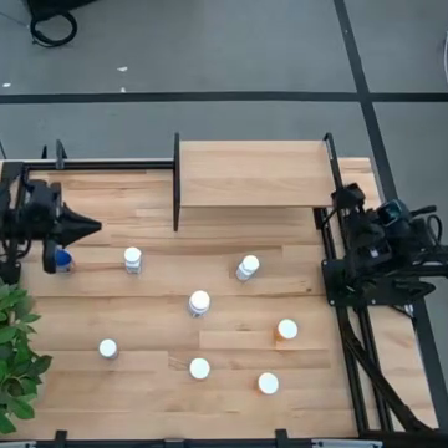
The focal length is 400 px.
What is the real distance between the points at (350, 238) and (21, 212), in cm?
59.1
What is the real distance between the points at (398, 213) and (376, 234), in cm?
6.9
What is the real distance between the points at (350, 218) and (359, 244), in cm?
5.9
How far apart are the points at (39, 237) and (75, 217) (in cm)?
7.2
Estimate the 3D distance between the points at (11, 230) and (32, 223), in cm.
4.2
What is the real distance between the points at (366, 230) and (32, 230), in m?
0.592
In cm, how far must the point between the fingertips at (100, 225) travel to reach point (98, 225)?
0.9
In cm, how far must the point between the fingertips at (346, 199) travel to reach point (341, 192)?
3.2
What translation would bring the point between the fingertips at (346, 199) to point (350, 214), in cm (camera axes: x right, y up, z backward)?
-0.2, -2.7, 1.8
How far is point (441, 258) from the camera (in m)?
0.850
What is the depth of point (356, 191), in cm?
77.7
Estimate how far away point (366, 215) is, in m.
0.760
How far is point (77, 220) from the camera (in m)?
0.730
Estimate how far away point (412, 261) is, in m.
0.853
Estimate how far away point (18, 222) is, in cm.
67.4
